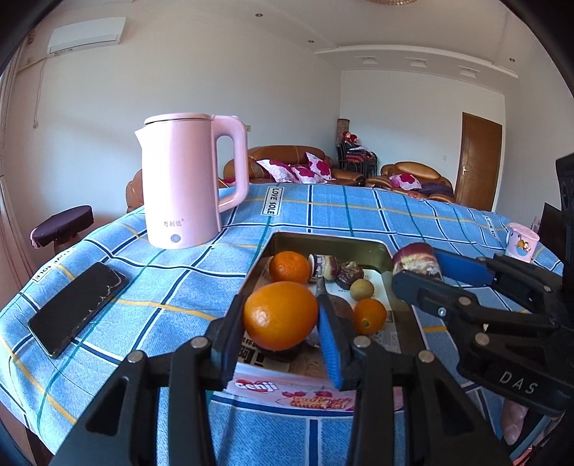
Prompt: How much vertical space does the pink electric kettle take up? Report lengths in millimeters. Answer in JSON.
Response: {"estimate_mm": 198}

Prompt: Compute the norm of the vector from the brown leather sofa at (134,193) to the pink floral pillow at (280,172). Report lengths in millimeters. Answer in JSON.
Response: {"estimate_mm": 1515}

